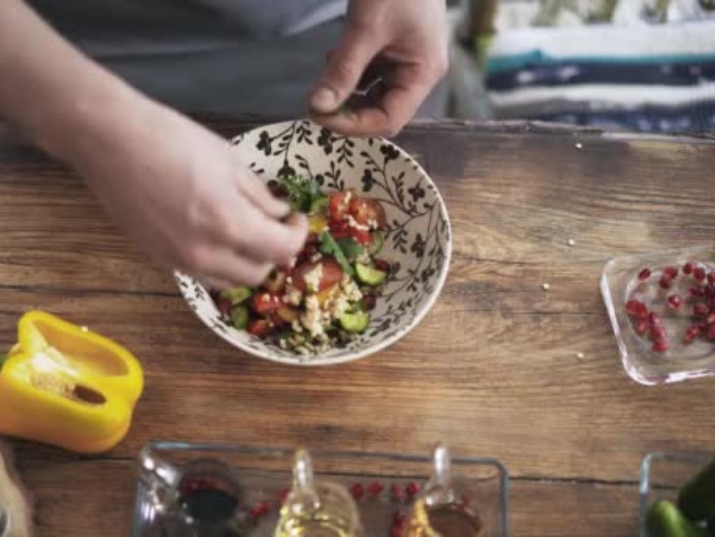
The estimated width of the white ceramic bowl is 0.220m.
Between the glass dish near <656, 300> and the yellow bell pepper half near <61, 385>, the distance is 0.464m.
